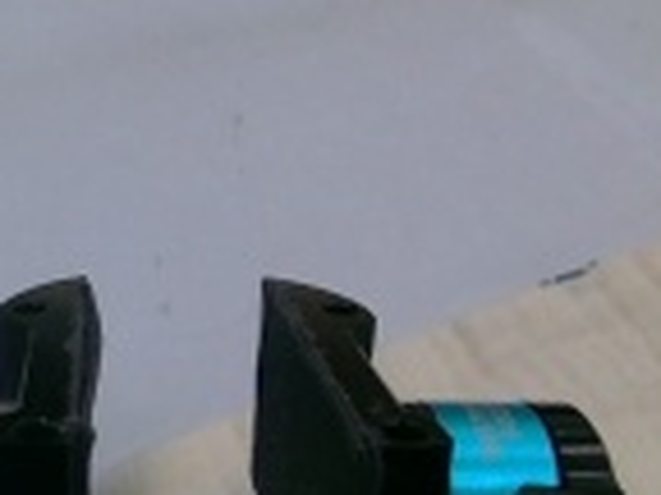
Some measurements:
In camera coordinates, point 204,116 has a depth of 9.8in.
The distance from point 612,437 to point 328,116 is 4.0in.
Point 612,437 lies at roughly 8.8in from the camera.
